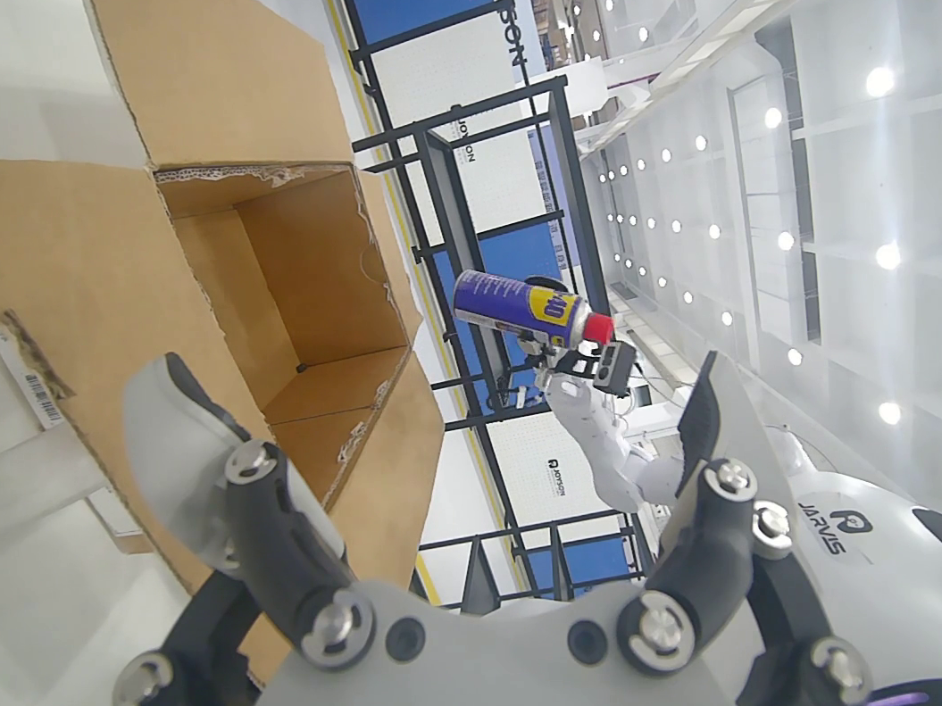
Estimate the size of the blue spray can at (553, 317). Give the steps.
True size ≈ 19.3 cm
Opposite edges: (455, 294), (613, 332)
Size in pixels = sqrt((613 - 455)^2 + (332 - 294)^2) = 163 px
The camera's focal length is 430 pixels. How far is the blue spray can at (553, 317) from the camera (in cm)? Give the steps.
Depth = focal length * true size / size in pixels = 430 * 19.3 / 163 = 50.9 cm
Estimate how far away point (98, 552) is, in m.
0.27
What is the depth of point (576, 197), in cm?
103.3
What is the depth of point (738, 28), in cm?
415.2
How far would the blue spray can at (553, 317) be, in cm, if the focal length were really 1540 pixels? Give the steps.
Depth = focal length * true size / size in pixels = 1540 * 19.3 / 163 = 182.3 cm
